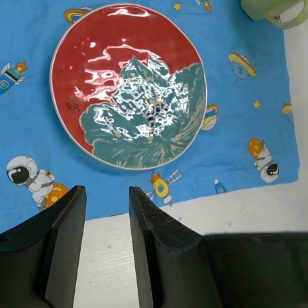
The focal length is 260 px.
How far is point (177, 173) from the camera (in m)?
0.37
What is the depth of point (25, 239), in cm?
7.4
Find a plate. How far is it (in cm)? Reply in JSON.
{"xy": [127, 87], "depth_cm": 34.6}
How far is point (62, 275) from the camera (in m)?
0.09
